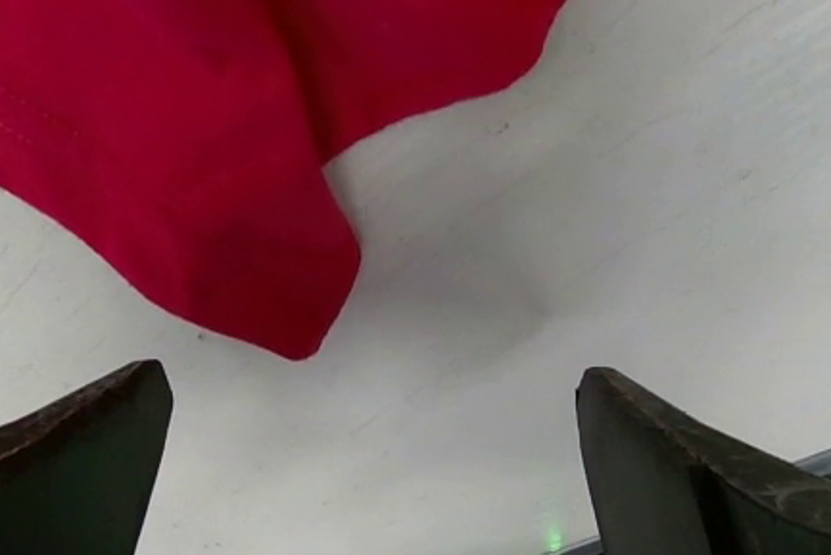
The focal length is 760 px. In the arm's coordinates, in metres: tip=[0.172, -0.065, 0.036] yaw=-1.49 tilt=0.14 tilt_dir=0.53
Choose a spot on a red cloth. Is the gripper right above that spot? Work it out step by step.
Red cloth: pixel (139, 27)
Where the gripper would land: (380, 296)
Offset right in the picture ~ -0.037 m
Offset up in the picture ~ 0.064 m
Picture right, in the arm's axes = (cos(yaw), sin(yaw)) = (cos(-1.49), sin(-1.49)) = (0.081, -0.997)
Picture up, in the arm's axes = (-sin(yaw), cos(yaw)) = (0.997, 0.081)
Move = offset right * picture right + offset up * picture up = -0.037 * (0.081, -0.997) + 0.064 * (0.997, 0.081) = (0.061, 0.042) m
Goal = tip + move = (0.172, -0.065) + (0.061, 0.042) = (0.233, -0.023) m
Distance to move = sqrt(0.061**2 + 0.042**2) = 0.074 m
Lined up (within 0.02 m)? 0.074 >= 0.02, so no
